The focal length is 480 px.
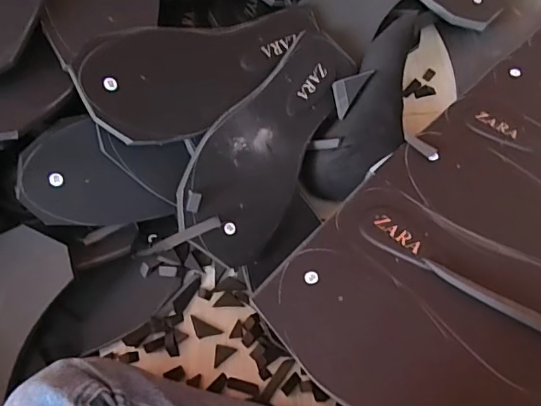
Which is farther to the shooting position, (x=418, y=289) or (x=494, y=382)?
(x=418, y=289)

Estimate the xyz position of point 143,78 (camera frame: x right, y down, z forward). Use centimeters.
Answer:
(-11.1, -10.8, 42.1)

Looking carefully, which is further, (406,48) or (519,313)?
(406,48)

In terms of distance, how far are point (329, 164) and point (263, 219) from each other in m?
0.095

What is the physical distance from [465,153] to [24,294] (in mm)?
424

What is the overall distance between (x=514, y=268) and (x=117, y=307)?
14.27 inches

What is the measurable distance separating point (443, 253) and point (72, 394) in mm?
295

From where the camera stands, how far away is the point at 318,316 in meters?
0.368

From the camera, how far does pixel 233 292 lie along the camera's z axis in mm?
490

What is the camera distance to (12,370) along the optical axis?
41.5 cm

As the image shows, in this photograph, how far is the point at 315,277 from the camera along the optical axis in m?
0.389

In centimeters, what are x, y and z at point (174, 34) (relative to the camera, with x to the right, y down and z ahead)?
(-8.8, -15.4, 44.3)

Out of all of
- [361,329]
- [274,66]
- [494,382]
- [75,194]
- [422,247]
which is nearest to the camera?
[494,382]

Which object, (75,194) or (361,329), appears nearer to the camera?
(361,329)

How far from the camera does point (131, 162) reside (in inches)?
17.16

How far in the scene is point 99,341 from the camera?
0.474 m

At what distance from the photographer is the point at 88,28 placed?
0.421m

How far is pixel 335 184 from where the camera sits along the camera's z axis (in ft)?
1.605

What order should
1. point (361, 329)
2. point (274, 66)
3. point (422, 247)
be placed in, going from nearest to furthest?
point (361, 329)
point (422, 247)
point (274, 66)

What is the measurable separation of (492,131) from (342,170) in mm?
153

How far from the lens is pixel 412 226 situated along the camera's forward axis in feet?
1.344

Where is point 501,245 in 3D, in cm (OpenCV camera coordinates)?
(18.5, 3.4, 38.8)

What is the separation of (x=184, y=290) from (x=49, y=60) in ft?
0.813
